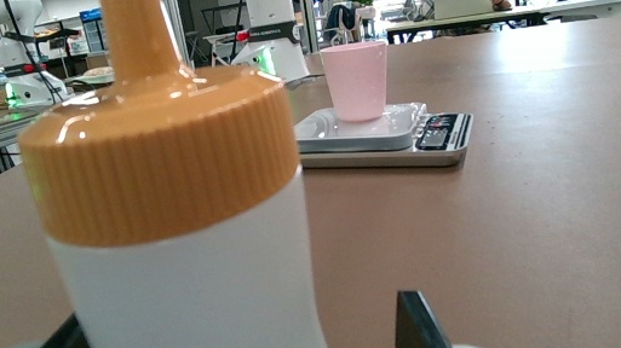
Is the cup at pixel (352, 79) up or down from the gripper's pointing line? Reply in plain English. Go up.
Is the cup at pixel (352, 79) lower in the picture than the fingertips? No.
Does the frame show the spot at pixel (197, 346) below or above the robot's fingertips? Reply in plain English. The spot at pixel (197, 346) appears below the robot's fingertips in the frame.
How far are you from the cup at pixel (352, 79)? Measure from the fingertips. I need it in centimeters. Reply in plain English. About 37.3 cm straight-line.
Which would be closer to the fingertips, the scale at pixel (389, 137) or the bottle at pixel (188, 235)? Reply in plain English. Pretty sure it's the bottle.
